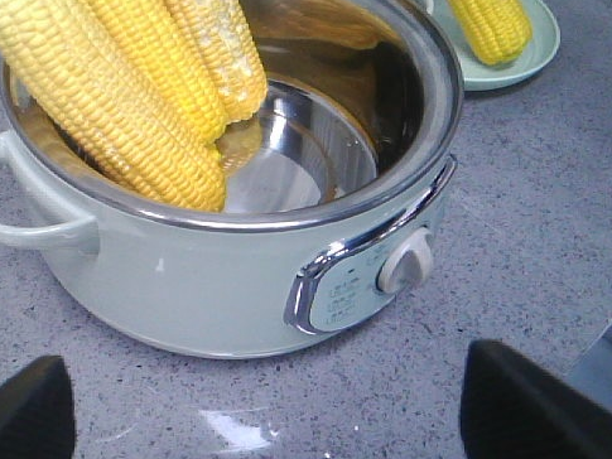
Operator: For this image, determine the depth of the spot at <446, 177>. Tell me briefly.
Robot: 0.316 meters or so.
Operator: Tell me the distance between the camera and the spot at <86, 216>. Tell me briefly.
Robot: Roughly 0.268 meters from the viewpoint.
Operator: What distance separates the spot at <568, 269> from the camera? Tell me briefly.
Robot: Its depth is about 0.445 meters.
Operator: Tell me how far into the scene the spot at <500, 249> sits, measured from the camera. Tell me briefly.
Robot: I'd estimate 0.448 meters.
